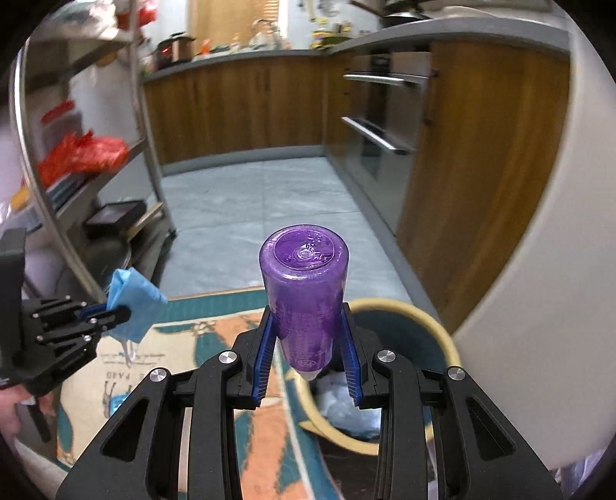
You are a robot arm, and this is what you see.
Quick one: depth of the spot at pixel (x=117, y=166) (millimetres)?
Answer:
444 mm
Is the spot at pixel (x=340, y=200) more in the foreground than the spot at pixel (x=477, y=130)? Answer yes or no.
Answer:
no
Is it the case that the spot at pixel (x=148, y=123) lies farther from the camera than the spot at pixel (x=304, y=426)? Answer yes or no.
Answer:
yes
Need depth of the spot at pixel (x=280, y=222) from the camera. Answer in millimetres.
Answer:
1009 mm
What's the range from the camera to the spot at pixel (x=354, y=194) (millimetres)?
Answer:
1133 mm
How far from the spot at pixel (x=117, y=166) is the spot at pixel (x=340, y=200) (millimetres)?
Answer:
977 mm
